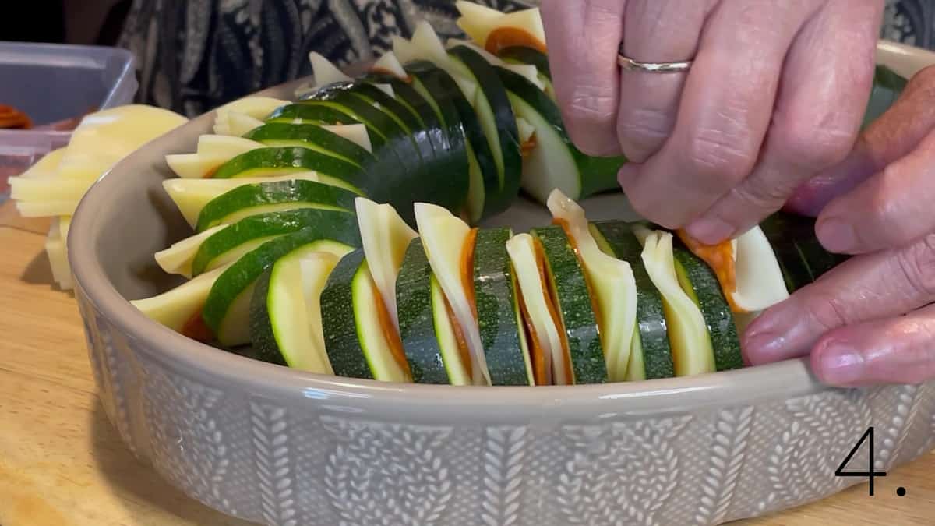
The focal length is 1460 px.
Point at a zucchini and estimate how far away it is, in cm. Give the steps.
Pixel: (495, 125)
Endpoints: (471, 49), (510, 204)
Apparent span = √((510 - 471)² + (204 - 49)²) = 160 px
Real span ≈ 5.3 cm
Distance = focal length · real span / apparent span = 1460 · 5.3 / 160 = 48.4 cm
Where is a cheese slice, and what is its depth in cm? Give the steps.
Pixel: (601, 284)
Endpoints: (556, 189), (626, 375)
Apparent span = √((626 - 556)² + (375 - 189)²) = 199 px
Real span ≈ 5.0 cm
Distance = focal length · real span / apparent span = 1460 · 5.0 / 199 = 36.7 cm
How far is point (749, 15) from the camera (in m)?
0.329
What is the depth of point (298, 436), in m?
0.348
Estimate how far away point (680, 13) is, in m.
0.332
